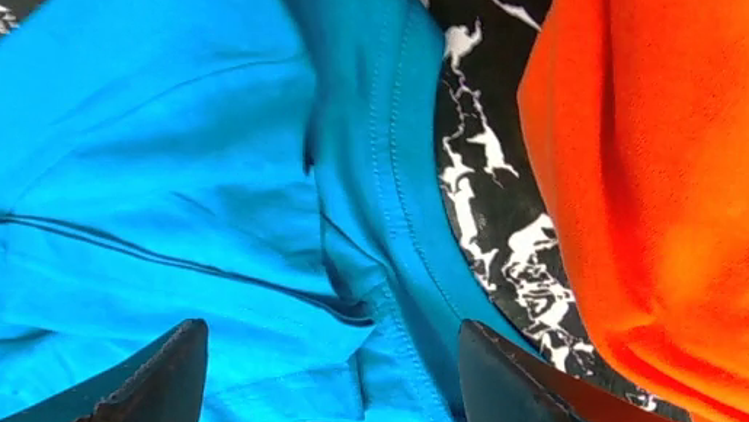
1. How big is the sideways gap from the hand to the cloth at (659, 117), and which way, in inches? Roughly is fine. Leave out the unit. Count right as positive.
3
